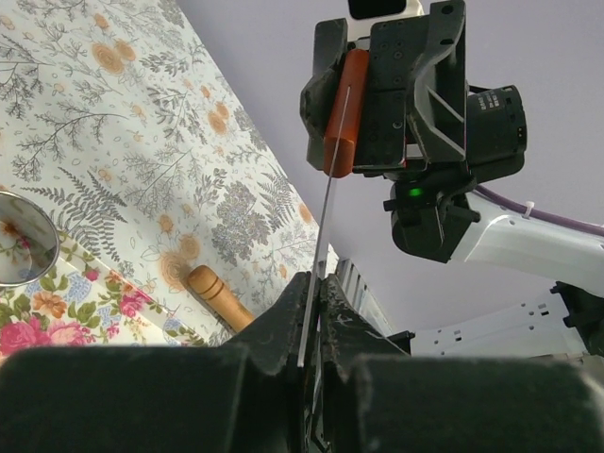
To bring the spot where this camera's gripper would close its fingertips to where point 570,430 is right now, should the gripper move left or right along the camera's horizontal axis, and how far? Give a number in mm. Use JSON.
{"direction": "right", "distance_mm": 16}

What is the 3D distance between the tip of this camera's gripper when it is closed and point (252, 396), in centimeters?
10.7

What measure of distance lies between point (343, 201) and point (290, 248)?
189mm

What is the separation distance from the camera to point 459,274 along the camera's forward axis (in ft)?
2.732

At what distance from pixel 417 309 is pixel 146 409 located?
923mm

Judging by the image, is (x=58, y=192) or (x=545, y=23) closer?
(x=58, y=192)

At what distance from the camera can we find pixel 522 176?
696 mm

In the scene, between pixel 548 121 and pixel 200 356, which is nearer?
pixel 200 356

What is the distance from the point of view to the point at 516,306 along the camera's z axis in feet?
1.583

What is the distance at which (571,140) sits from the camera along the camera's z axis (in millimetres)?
651

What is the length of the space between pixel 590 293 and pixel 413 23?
334 millimetres

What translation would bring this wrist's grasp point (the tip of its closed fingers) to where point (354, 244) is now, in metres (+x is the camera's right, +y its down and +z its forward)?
(0.108, 0.019, 0.708)

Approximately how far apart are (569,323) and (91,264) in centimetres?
48.2

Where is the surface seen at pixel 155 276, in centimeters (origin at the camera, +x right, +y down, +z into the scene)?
(-15.0, 5.2, 42.0)

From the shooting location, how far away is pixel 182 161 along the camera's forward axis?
1.736 feet

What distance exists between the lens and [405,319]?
36.20 inches

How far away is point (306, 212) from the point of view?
78.0cm

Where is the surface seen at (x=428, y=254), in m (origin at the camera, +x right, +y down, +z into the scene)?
(0.117, 0.026, 0.368)

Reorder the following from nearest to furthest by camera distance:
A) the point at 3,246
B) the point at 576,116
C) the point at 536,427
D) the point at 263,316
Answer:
the point at 536,427, the point at 263,316, the point at 3,246, the point at 576,116

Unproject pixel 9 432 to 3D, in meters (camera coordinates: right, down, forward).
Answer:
(-0.022, 0.016, 0.031)

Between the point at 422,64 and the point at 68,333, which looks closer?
the point at 422,64

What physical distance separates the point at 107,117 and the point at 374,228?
539 millimetres

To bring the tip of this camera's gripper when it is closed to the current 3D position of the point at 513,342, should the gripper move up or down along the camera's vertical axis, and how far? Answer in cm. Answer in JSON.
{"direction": "down", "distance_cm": 11.4}

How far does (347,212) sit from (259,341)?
2.448 feet

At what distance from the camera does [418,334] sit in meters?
0.543

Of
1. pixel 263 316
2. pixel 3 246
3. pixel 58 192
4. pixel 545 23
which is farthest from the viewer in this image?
pixel 545 23

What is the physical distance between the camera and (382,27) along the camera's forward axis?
26.8 cm
